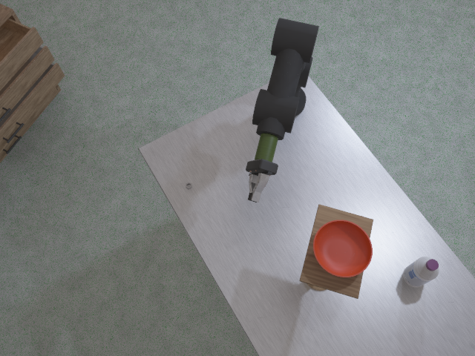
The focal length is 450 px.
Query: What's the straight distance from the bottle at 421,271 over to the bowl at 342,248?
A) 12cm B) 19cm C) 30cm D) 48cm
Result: C)
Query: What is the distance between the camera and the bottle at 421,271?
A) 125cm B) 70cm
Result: A)
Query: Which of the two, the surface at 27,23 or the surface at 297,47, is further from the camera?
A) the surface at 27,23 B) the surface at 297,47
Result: A)
